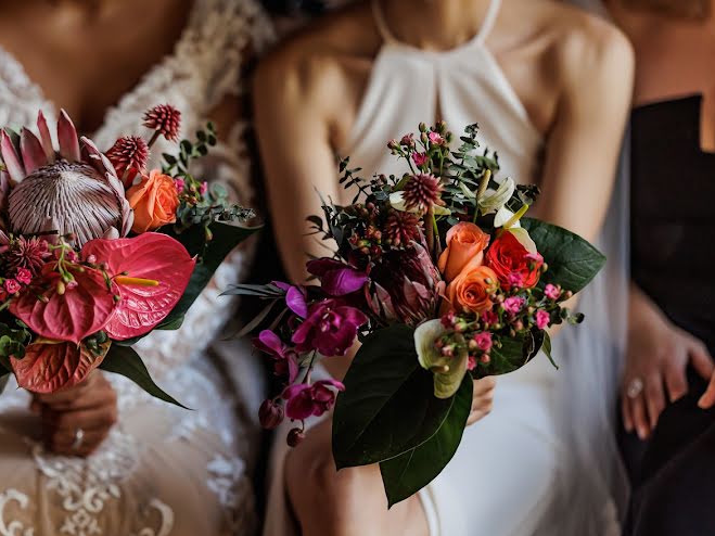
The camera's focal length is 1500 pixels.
The pink king protea lies at roughly 1.36m from the camera.
The distance between the lens and the spot at (401, 337) is 1.31m.
The depth of the bridal bouquet seen at (417, 306) is 1.31m.
